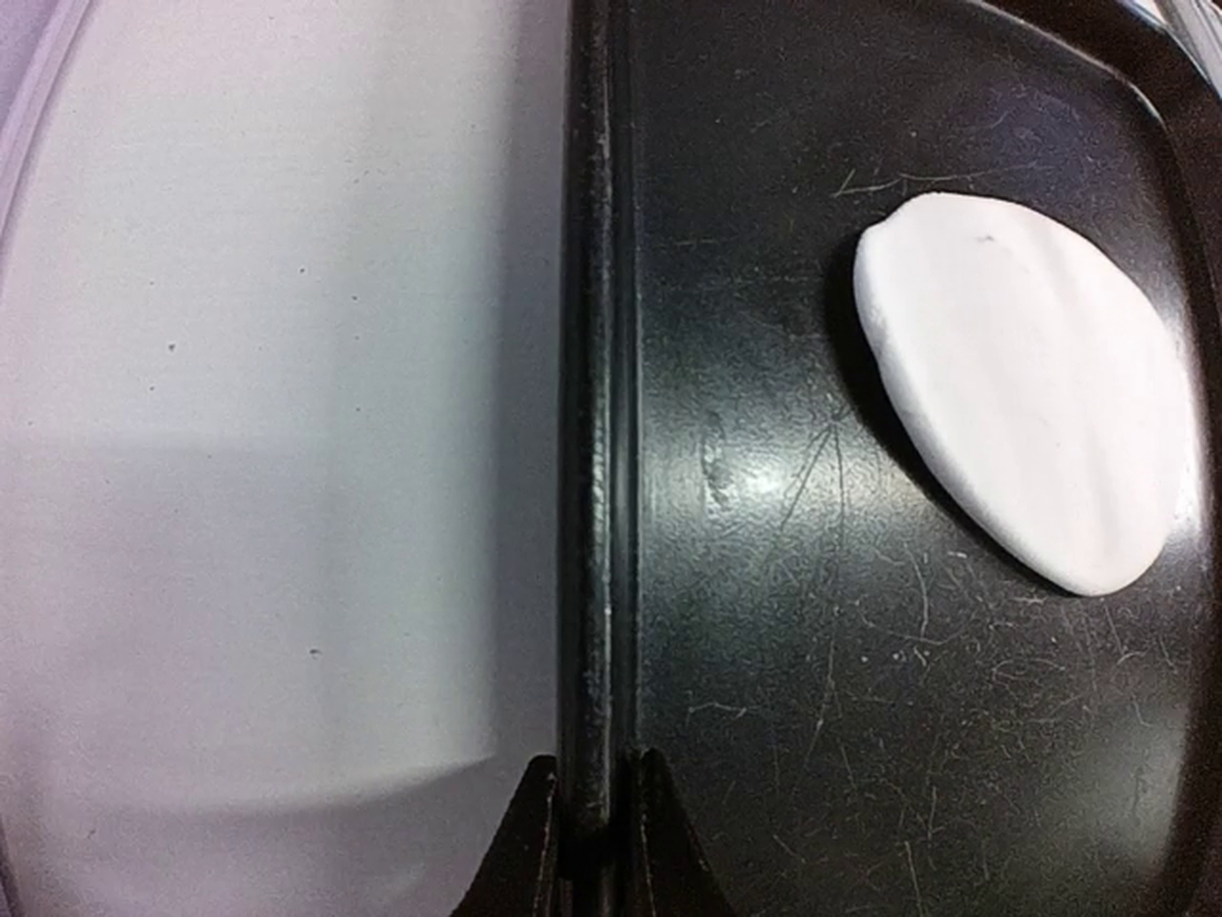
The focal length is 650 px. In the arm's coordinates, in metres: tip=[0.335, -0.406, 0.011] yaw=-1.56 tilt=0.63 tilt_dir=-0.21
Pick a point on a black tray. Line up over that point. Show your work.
Black tray: pixel (902, 726)
Going straight down, the gripper lands at: (590, 783)
Error right in the image: about 0.057 m
Error up in the image: about 0.003 m
Image right, in the arm's axes = (cos(yaw), sin(yaw)) = (cos(-1.56), sin(-1.56)) = (0.011, -1.000)
Image up, in the arm's axes = (-sin(yaw), cos(yaw)) = (1.000, 0.011)
Move = error right * image right + error up * image up = 0.057 * (0.011, -1.000) + 0.003 * (1.000, 0.011) = (0.004, -0.057) m
Target = tip + move = (0.335, -0.406) + (0.004, -0.057) = (0.339, -0.463) m
Length of the move = sqrt(0.004^2 + (-0.057)^2) = 0.057 m
Lined up before moving (within 0.02 m)? 0.057 >= 0.02, so no
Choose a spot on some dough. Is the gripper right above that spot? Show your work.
Dough: pixel (1033, 377)
Going straight down, the gripper lands at: (590, 783)
Error right in the image: about 0.091 m
Error up in the image: about 0.069 m
Image right, in the arm's axes = (cos(yaw), sin(yaw)) = (cos(-1.56), sin(-1.56)) = (0.011, -1.000)
Image up, in the arm's axes = (-sin(yaw), cos(yaw)) = (1.000, 0.011)
Move = error right * image right + error up * image up = 0.091 * (0.011, -1.000) + 0.069 * (1.000, 0.011) = (0.070, -0.090) m
Target = tip + move = (0.335, -0.406) + (0.070, -0.090) = (0.405, -0.496) m
Length of the move = sqrt(0.070^2 + (-0.090)^2) = 0.114 m
Lined up (within 0.02 m)? 0.114 >= 0.02, so no
